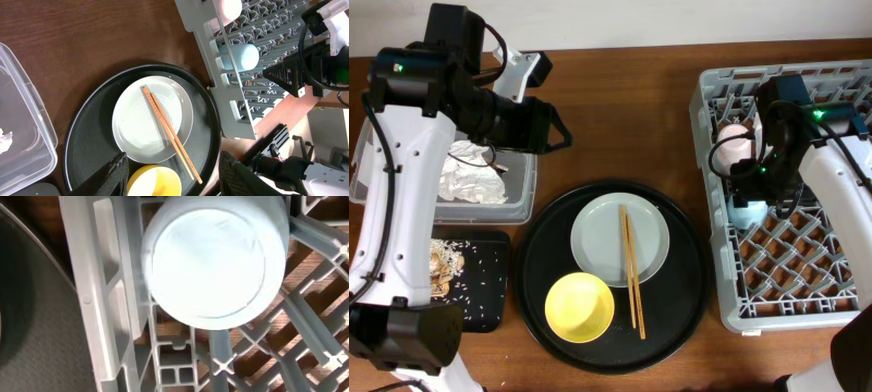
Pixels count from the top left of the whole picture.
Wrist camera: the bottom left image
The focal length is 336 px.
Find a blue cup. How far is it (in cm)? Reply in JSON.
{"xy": [214, 253], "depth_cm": 12.8}
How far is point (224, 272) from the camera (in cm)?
13.0
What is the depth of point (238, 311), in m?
0.136
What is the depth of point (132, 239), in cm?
18.9
